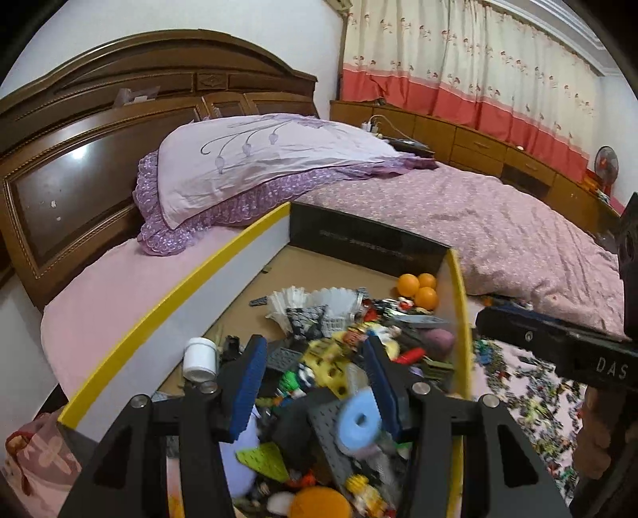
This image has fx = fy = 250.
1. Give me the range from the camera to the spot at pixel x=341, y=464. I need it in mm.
127 mm.
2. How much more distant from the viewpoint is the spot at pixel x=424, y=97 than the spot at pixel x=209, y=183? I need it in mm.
1273 mm.
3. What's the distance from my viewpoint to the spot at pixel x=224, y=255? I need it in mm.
316 mm.
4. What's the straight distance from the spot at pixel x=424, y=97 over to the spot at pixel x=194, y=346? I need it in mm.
2627 mm.
